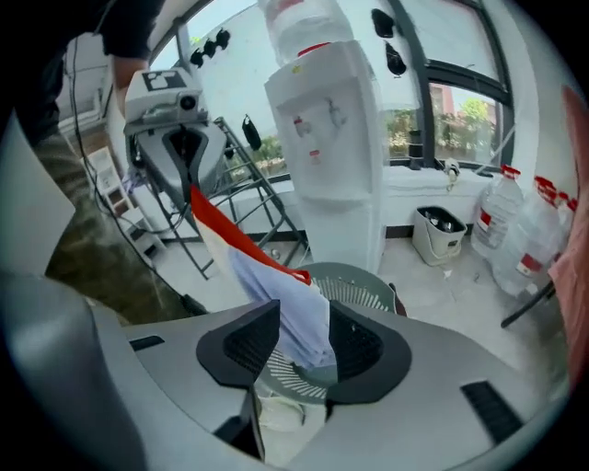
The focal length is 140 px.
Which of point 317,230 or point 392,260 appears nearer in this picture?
point 317,230

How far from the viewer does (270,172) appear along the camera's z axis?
3.670 ft

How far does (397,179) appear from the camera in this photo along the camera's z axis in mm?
605

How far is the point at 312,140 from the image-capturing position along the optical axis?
352 millimetres

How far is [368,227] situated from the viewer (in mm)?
396

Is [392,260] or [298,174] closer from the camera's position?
[298,174]

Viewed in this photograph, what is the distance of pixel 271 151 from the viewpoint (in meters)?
1.003

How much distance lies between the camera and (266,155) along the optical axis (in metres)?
1.031

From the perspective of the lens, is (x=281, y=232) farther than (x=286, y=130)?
Yes

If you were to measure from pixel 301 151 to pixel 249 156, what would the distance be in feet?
1.330

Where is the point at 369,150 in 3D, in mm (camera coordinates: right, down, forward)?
(162, -202, 281)

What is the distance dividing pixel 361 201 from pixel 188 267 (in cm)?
156.1

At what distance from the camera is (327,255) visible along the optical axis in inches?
23.00

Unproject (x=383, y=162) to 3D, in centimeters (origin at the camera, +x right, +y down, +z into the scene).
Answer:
(20.0, -17.9, 28.9)

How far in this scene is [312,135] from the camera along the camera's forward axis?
13.47 inches

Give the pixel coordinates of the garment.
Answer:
(282, 299)

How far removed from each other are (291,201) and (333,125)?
0.567 metres

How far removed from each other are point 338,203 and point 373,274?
216 mm

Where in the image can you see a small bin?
[438,234]
